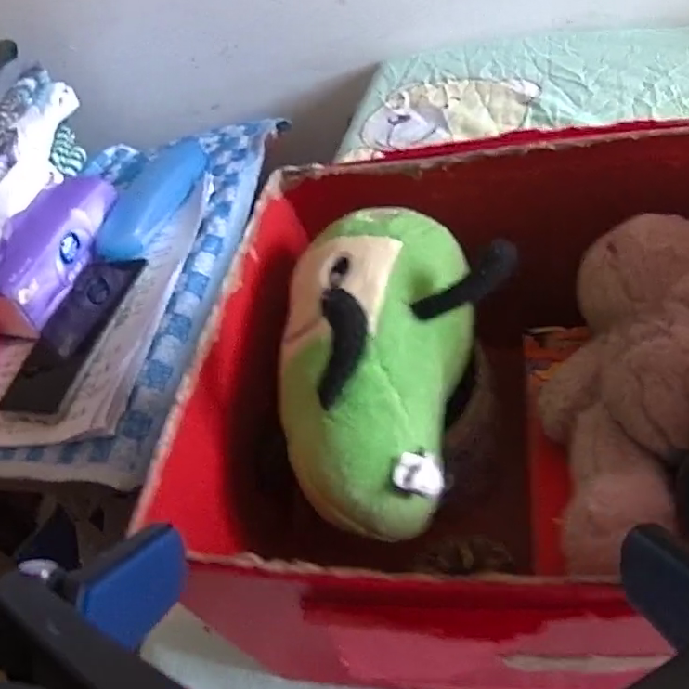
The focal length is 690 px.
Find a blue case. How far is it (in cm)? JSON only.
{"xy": [152, 201], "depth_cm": 56.7}
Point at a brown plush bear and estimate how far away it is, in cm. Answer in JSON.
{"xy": [658, 350], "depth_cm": 22.7}
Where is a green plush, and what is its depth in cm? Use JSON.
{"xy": [380, 378], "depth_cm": 22.8}
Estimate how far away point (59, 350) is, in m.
0.496
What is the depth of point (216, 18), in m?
0.660
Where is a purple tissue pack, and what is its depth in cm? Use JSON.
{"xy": [45, 248], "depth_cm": 51.4}
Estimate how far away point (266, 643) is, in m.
0.235
